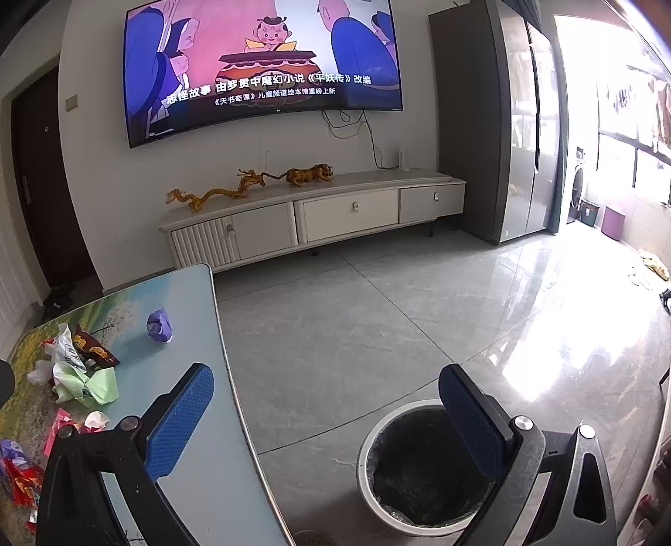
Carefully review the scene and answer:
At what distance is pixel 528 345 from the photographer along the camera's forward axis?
0.820m

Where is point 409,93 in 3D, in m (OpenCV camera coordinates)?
(0.509, -1.225, 1.477)

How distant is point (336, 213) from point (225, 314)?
2.373 ft

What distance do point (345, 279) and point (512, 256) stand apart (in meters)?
1.105

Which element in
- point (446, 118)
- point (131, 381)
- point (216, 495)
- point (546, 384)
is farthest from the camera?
point (446, 118)

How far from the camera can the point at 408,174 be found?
5.054ft

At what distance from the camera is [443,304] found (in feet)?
3.553

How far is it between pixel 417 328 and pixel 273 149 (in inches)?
44.47

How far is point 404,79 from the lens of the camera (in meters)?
1.419

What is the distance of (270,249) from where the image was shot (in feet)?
4.170

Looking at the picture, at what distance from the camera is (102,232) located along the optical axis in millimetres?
1067

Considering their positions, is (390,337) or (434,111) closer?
(390,337)

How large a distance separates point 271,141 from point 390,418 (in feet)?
4.473

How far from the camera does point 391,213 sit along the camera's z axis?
4.836 feet

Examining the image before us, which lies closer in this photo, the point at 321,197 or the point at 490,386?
the point at 490,386

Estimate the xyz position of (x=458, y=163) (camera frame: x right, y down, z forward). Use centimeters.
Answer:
(86.3, -77.4, 162.9)

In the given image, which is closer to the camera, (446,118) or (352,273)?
(352,273)

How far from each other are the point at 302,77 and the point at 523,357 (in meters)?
1.609

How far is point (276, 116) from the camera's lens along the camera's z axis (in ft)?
4.048

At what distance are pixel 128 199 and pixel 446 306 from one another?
164.3 cm

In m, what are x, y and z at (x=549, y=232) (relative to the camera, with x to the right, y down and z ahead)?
(1.932, -0.401, 1.842)

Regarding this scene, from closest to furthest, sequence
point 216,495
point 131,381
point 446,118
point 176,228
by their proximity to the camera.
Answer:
point 216,495 < point 131,381 < point 176,228 < point 446,118

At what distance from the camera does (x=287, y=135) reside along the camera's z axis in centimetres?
130.5
